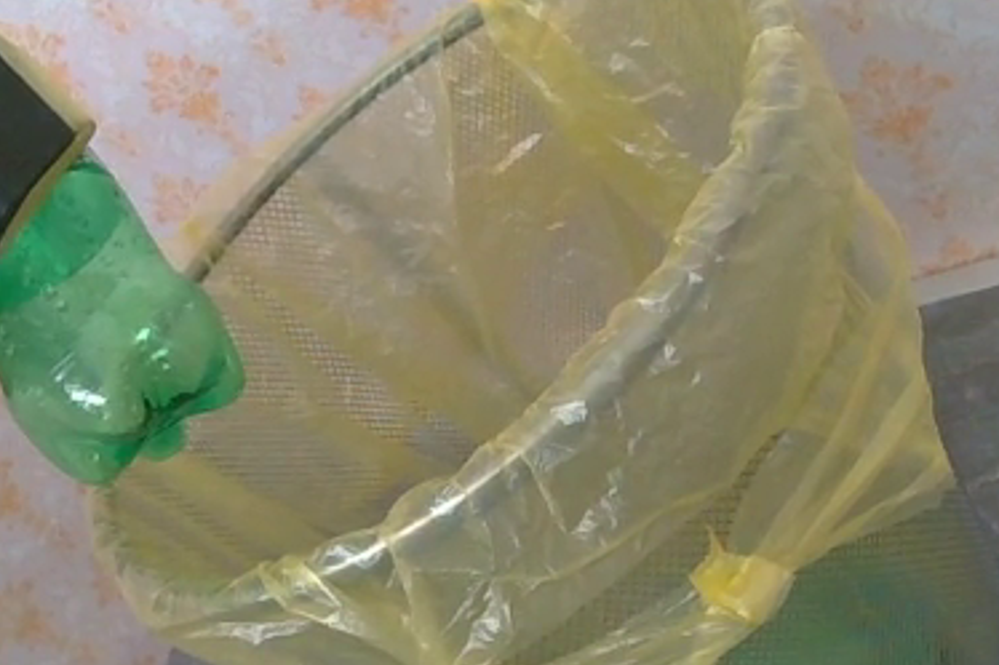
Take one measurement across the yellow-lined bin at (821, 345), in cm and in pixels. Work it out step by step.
Real size ~ 23.3 cm
Edge pixels: (107, 556), (921, 321)
Size in pixels = sqrt((921 - 107)**2 + (556 - 321)**2) = 847 px
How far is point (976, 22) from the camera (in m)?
0.484
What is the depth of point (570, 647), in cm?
24.6
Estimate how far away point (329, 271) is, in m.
0.432
